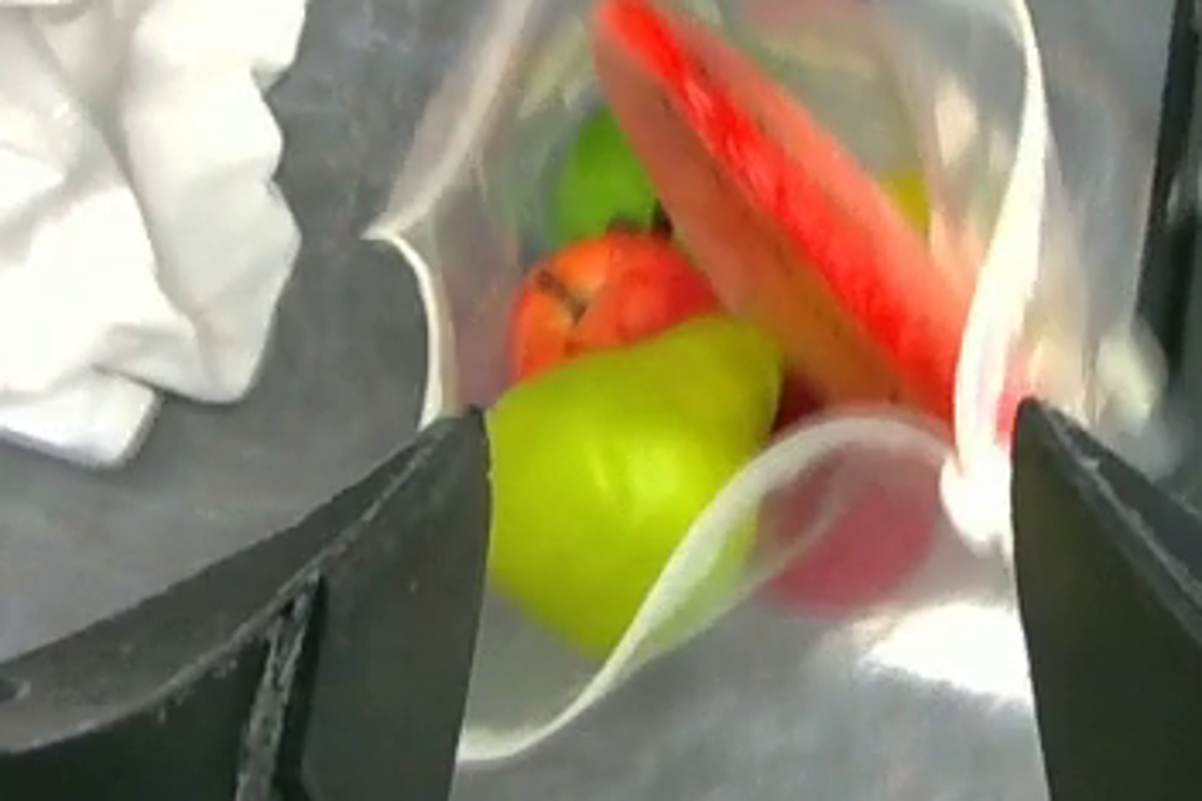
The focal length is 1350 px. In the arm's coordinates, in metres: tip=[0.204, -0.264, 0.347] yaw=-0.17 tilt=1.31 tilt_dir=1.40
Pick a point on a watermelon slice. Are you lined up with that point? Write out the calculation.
Watermelon slice: pixel (799, 241)
Where the gripper would land if it went straight down: (745, 745)
Error right in the image ~ 0.011 m
Error up in the image ~ 0.080 m
Image right, in the arm's axes = (cos(yaw), sin(yaw)) = (cos(-0.17), sin(-0.17)) = (0.986, -0.169)
Image up, in the arm's axes = (-sin(yaw), cos(yaw)) = (0.169, 0.986)
Move = error right * image right + error up * image up = 0.011 * (0.986, -0.169) + 0.080 * (0.169, 0.986) = (0.024, 0.077) m
Goal = tip + move = (0.204, -0.264) + (0.024, 0.077) = (0.228, -0.187) m
Distance to move = sqrt(0.024**2 + 0.077**2) = 0.081 m
Lined up (within 0.02 m)? 0.081 >= 0.02, so no
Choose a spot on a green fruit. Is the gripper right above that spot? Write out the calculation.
Green fruit: pixel (618, 439)
Where the gripper would land if it went straight down: (745, 745)
Error right in the image ~ -0.028 m
Error up in the image ~ 0.043 m
Image right, in the arm's axes = (cos(yaw), sin(yaw)) = (cos(-0.17), sin(-0.17)) = (0.986, -0.169)
Image up, in the arm's axes = (-sin(yaw), cos(yaw)) = (0.169, 0.986)
Move = error right * image right + error up * image up = -0.028 * (0.986, -0.169) + 0.043 * (0.169, 0.986) = (-0.020, 0.047) m
Goal = tip + move = (0.204, -0.264) + (-0.020, 0.047) = (0.184, -0.217) m
Distance to move = sqrt((-0.020)**2 + 0.047**2) = 0.051 m
Lined up (within 0.02 m)? 0.051 >= 0.02, so no
